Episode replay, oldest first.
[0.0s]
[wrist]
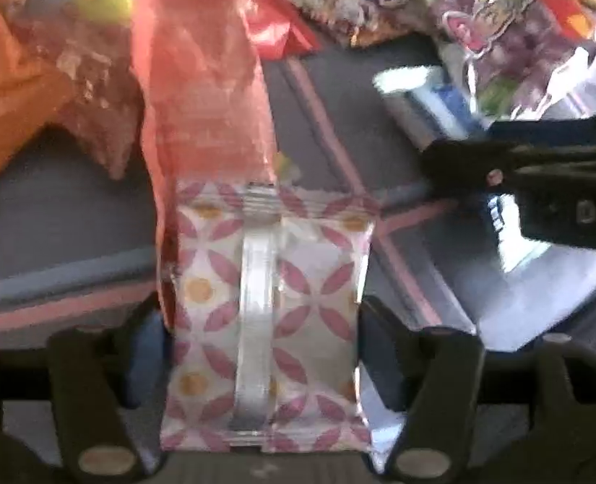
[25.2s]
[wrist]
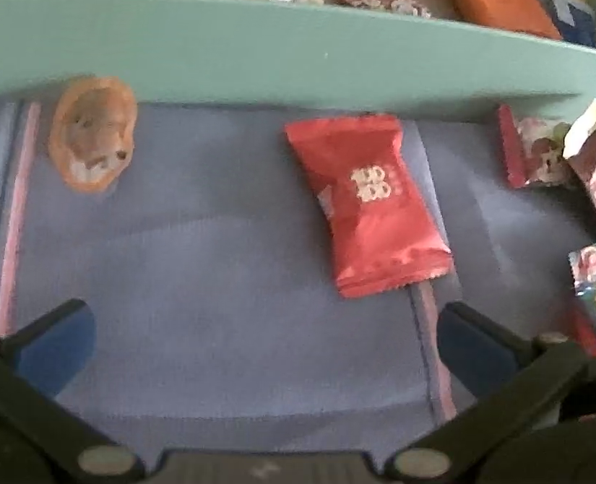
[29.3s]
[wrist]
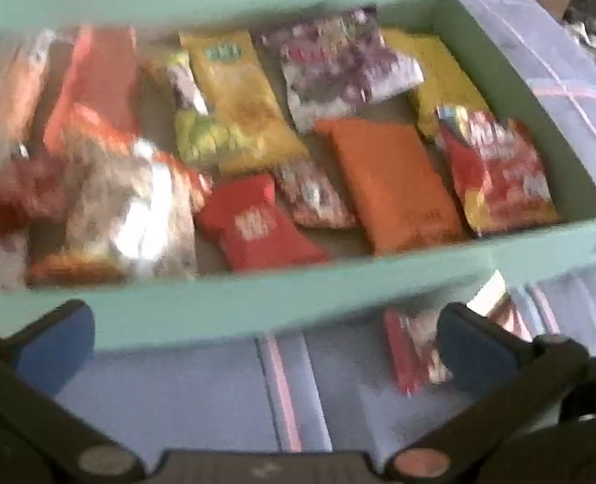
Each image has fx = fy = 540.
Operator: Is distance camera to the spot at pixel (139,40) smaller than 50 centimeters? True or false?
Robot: True
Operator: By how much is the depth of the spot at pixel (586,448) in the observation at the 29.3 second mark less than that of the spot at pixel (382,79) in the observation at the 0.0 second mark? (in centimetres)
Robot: 14.2 centimeters
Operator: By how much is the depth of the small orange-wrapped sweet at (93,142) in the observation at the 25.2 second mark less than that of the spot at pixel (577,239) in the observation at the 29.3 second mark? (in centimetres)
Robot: 8.9 centimeters
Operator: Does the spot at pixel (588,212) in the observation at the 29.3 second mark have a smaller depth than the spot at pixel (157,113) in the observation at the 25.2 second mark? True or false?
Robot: False
